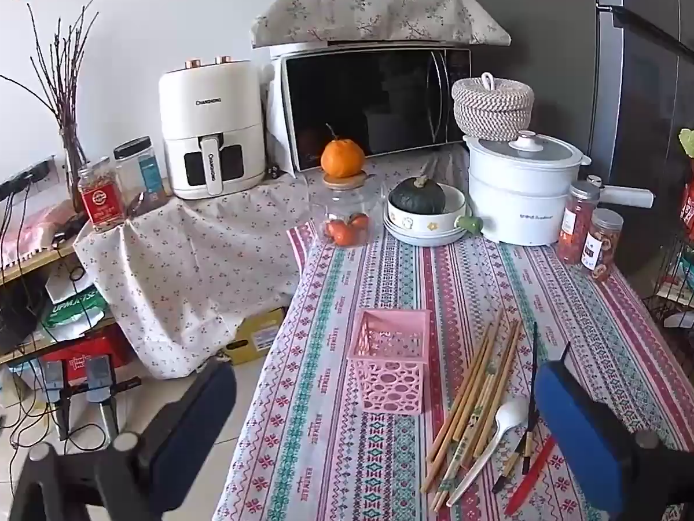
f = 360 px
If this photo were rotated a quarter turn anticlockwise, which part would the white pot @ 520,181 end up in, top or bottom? top
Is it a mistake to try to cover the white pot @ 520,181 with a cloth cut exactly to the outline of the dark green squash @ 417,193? yes
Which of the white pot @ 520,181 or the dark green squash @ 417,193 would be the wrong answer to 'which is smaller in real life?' the white pot
